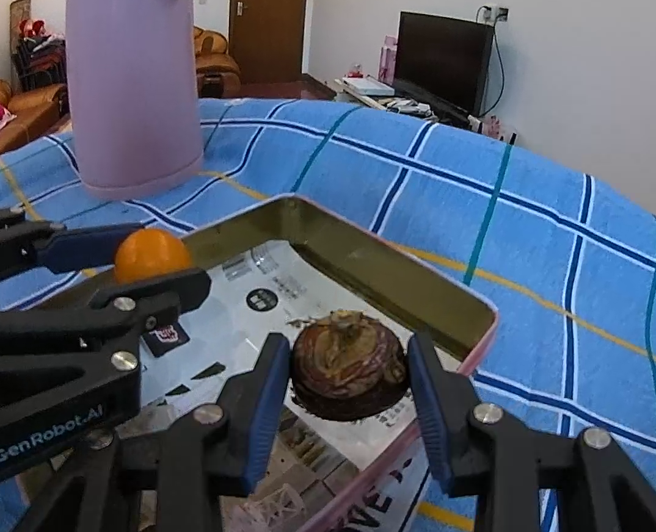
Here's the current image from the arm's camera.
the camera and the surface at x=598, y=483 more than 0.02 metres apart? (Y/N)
Y
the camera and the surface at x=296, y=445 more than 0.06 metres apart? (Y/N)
Y
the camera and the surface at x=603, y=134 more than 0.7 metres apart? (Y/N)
Y
